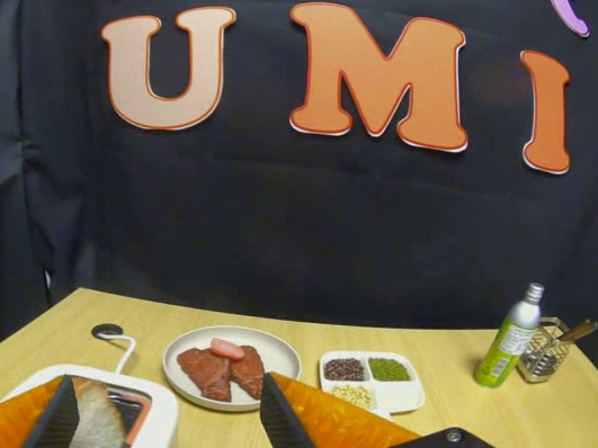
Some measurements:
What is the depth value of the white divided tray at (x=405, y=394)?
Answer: around 19.3 in
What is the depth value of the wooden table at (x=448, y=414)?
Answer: around 18.1 in
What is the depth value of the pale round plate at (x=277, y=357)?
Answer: around 21.6 in
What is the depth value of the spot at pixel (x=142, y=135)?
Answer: around 29.5 in
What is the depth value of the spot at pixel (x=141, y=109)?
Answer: around 28.8 in
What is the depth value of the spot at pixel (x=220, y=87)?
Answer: around 27.9 in
